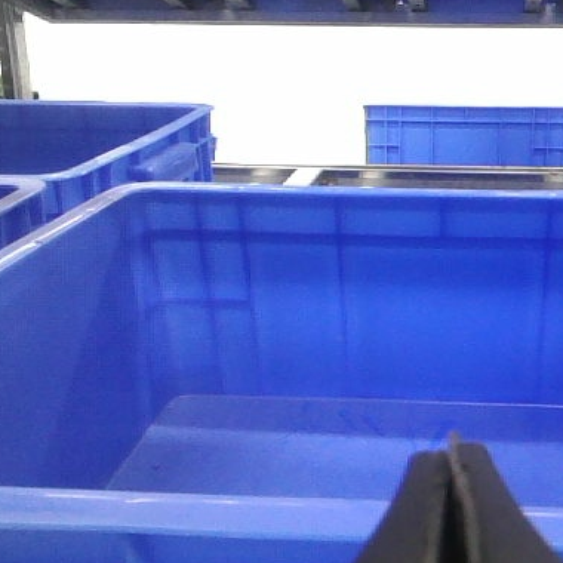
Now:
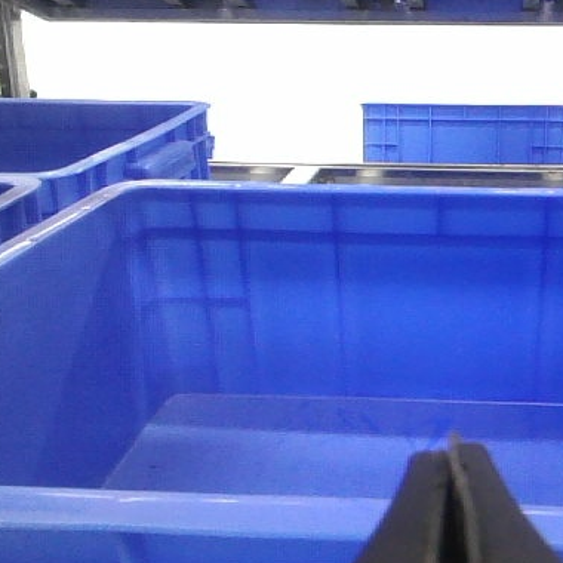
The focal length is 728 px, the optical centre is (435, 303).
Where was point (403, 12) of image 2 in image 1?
[405, 14]
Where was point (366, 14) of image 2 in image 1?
[368, 15]
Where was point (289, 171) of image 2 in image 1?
[292, 172]
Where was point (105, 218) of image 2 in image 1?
[110, 220]
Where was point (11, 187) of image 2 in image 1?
[15, 189]
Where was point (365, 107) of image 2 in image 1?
[367, 109]
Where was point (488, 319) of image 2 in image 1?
[490, 321]
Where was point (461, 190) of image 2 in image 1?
[464, 192]
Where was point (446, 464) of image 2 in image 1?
on the gripper
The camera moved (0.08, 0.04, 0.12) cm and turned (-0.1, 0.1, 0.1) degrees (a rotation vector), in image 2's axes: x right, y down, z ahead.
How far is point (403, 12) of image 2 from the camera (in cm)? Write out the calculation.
Same point in image 1: (405, 14)
Lens distortion: small
Without the rotation = (405, 14) rotated by (0.1, -0.1, -0.1) degrees = (403, 13)
Parallax in y = 13 - 12 = 1 px, too small to triangulate
Estimated depth: about 202.6 cm
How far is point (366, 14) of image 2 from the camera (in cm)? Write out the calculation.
Same point in image 1: (368, 15)
Lens distortion: small
Without the rotation = (368, 15) rotated by (0.1, -0.1, -0.1) degrees = (366, 14)
Parallax in x = 366 - 366 = 0 px, too small to triangulate
Estimated depth: about 203.2 cm
